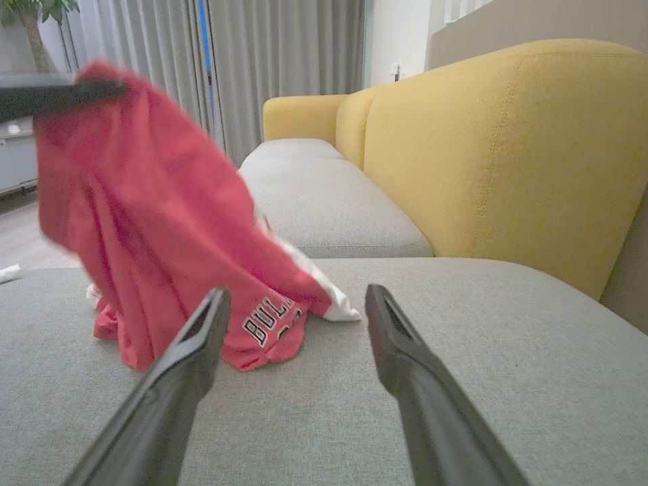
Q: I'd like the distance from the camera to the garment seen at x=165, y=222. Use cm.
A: 22.2
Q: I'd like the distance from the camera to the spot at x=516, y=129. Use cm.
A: 56.0
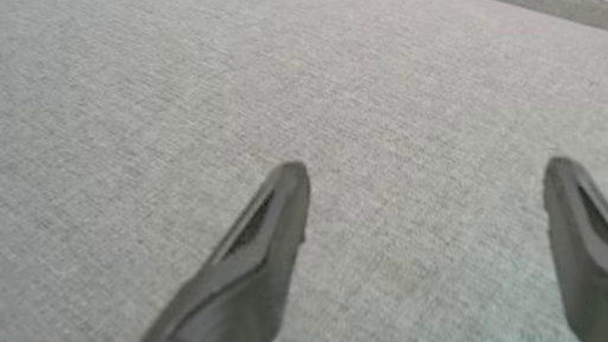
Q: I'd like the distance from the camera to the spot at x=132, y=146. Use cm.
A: 17.0
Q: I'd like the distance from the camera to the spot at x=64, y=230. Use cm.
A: 14.7
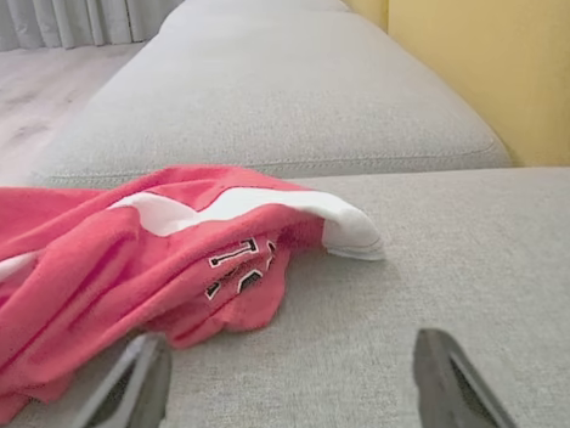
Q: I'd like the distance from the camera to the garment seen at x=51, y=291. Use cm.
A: 23.4
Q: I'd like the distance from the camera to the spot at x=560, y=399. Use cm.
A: 23.3
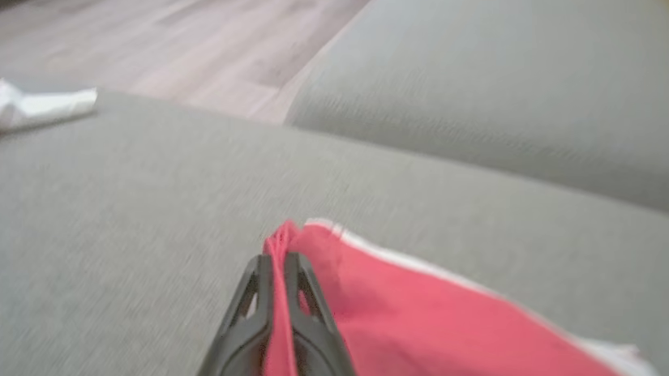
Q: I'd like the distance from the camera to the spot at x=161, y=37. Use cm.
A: 153.4
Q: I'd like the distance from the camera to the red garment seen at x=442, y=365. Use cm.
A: 13.3
